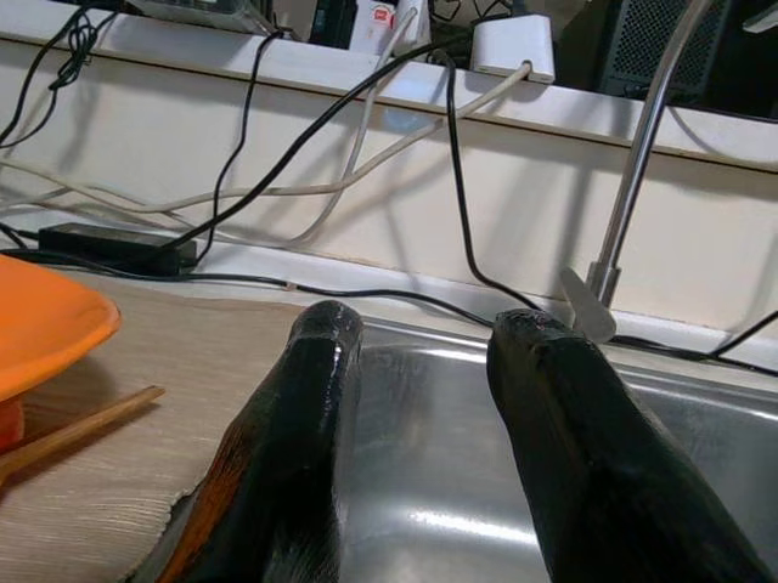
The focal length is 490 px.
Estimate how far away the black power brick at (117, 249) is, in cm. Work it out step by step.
Actual size ~ 14.3 cm
Edges: (39, 237), (194, 261)
Apparent size = sqrt((194 - 39)**2 + (261 - 237)**2) = 157 px
Depth = focal length * actual size / apparent size = 490 * 14.3 / 157 = 44.6 cm
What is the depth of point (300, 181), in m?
0.504
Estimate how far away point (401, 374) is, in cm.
41.0
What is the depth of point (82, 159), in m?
0.510
